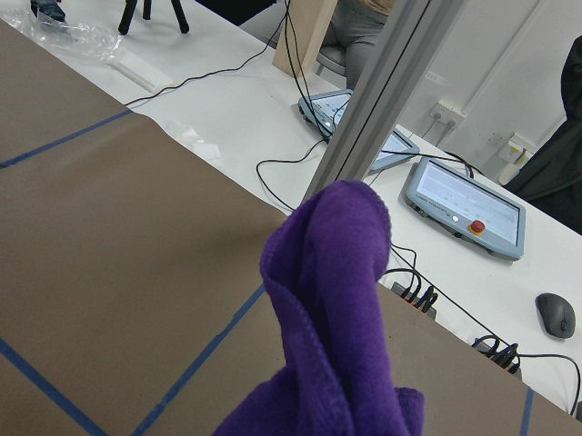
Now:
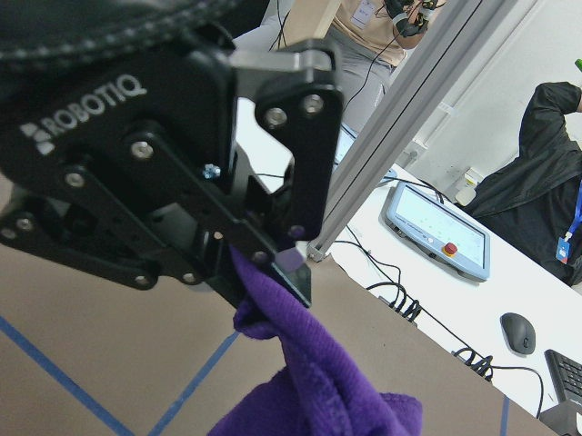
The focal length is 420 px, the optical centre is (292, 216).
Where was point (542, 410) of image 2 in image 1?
[580, 399]
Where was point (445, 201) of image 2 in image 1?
[475, 174]
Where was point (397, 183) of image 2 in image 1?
[420, 158]
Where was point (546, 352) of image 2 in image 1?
out of view
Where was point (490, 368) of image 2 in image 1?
[517, 356]
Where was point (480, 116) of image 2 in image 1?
[523, 77]
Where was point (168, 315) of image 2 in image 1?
[154, 315]
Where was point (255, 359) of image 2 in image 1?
[244, 357]
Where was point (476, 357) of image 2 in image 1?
[501, 344]
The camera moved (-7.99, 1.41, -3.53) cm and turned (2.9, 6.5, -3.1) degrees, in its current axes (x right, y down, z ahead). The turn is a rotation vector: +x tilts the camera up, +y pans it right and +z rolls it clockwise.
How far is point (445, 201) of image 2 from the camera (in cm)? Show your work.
Match in image 1: (475, 174)
Lens distortion: small
Corrected for the turn = (475, 174) rotated by (-2.9, -6.5, 3.1) degrees = (422, 205)
Parallax in x = 422 − 445 = -23 px
Pixels from centre = 422 − 292 = 130 px
Depth = (focal length × move right − pixels from centre × move ahead) ÷ parallax = (420 × (-7.99) − 130 × (-3.53)) ÷ (-23) = (-3355.8 − (-458.9)) ÷ (-23) = -2896.9 ÷ (-23) = 126.0 cm
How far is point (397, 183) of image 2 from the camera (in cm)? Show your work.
Match in image 1: (420, 158)
Lens distortion: small
Corrected for the turn = (420, 158) rotated by (-2.9, -6.5, 3.1) degrees = (371, 186)
Parallax in x = 371 − 397 = -26 px
Pixels from centre = 371 − 292 = 79 px
Depth = (focal length × move right − pixels from centre × move ahead) ÷ parallax = (420 × (-7.99) − 79 × (-3.53)) ÷ (-26) = (-3355.8 − (-278.87)) ÷ (-26) = -3076.93 ÷ (-26) = 118.3 cm
